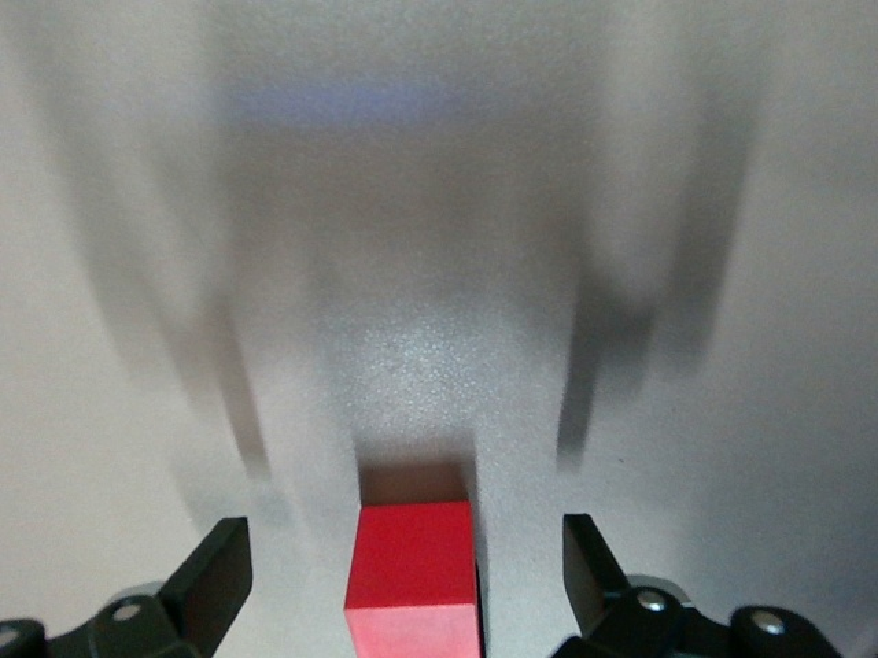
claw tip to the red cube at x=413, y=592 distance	1.0 in
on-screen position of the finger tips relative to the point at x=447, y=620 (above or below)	above
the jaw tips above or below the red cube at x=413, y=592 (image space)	above
